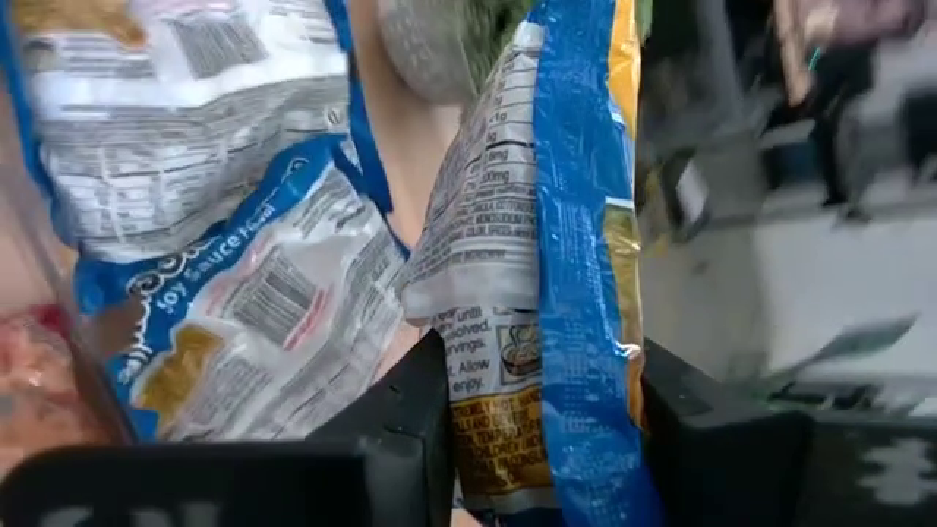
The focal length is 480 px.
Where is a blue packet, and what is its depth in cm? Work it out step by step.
Pixel: (265, 312)
Endpoints: (124, 409), (387, 229)
Apparent size = √((387 − 124)² + (409 − 229)²) = 319 px
Real size ≈ 11.5 cm
Distance = focal length × real size ÷ apparent size = 480 × 11.5 ÷ 319 = 17.3 cm
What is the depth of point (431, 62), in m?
0.275
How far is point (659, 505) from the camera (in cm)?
6.4
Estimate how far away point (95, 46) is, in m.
0.143
